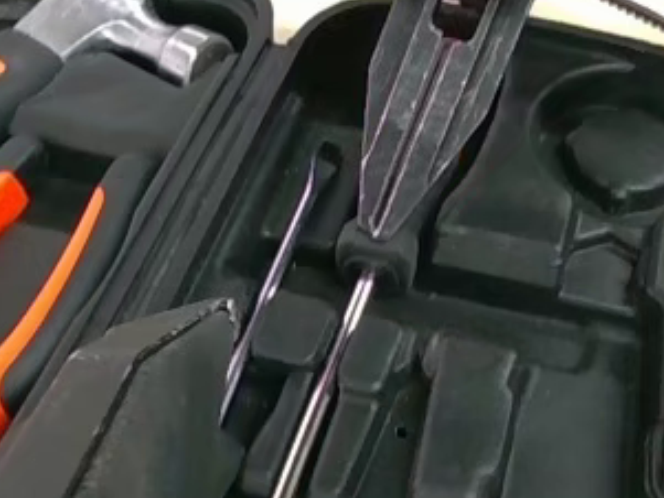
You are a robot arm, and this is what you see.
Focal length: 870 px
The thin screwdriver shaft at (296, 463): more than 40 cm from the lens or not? no
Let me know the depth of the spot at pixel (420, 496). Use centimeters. 18.8 cm
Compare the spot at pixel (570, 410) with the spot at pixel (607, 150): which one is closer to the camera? the spot at pixel (570, 410)
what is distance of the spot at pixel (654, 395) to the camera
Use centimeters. 19.8 cm
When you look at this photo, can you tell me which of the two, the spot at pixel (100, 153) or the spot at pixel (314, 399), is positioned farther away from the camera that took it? the spot at pixel (100, 153)
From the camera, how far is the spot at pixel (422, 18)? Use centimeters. 20.6 cm
